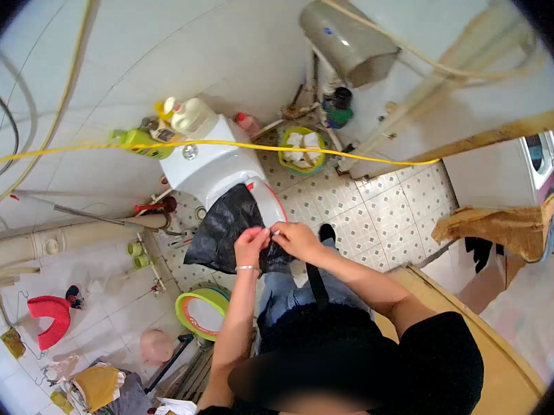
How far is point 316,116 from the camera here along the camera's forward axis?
1322mm

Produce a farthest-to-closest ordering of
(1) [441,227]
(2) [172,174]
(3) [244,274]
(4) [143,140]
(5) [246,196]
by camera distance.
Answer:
(1) [441,227] → (2) [172,174] → (4) [143,140] → (5) [246,196] → (3) [244,274]

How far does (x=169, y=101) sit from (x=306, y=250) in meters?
0.542

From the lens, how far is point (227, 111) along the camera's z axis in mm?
872

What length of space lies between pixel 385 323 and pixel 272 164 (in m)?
1.181

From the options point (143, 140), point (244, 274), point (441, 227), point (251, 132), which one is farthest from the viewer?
point (441, 227)

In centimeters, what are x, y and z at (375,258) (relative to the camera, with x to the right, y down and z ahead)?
(67.2, 33.5, 130.4)

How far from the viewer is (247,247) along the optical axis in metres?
0.472

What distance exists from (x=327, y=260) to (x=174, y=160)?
71.5 cm

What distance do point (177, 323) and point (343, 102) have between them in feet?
5.417

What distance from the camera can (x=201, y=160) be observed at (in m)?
0.796

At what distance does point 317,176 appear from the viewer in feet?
4.399

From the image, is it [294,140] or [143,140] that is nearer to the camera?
[143,140]

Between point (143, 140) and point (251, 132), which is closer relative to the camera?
point (143, 140)

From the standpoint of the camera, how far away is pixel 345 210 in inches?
51.98

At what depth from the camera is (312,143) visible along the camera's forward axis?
107.5cm

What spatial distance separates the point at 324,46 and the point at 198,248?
0.630 m

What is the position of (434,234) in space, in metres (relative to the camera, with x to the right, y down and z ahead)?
(1.172, 0.182, 1.246)

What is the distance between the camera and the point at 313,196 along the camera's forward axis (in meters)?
1.349

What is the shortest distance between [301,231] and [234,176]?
2.144 feet

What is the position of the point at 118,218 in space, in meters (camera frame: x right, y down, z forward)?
(-0.940, 0.051, 1.009)

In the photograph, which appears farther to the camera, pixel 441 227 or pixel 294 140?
pixel 441 227

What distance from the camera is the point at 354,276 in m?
0.380
